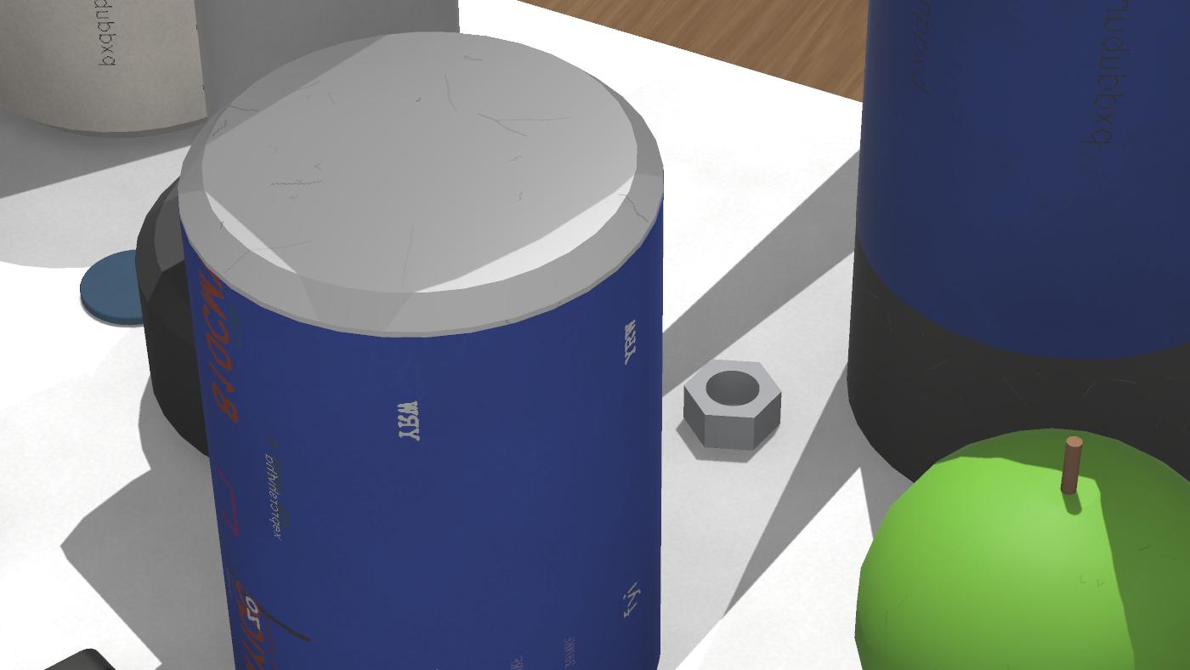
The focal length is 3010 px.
Say which is more distant from the camera: the can at pixel (432, 360) or the nut at pixel (732, 389).
The nut
Say which is more distant from the camera: the spot at (461, 300) or the spot at (367, 11).
The spot at (367, 11)
Along the viewing direction, how far away is the spot at (240, 468), in inches?
18.4 inches
What's the range from the camera to the spot at (956, 543), in inches?
18.5 inches
Say the depth of the spot at (543, 614). Answer in inches.
18.7 inches
Along the viewing direction, how far away is the spot at (100, 639), in inches?
20.9 inches
